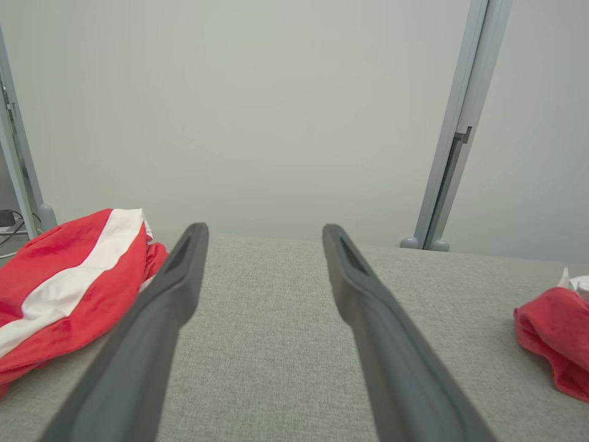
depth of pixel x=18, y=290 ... 0.23 m.
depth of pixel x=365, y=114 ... 0.62 m.
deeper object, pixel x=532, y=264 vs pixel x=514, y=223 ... Pixel x=514, y=223.
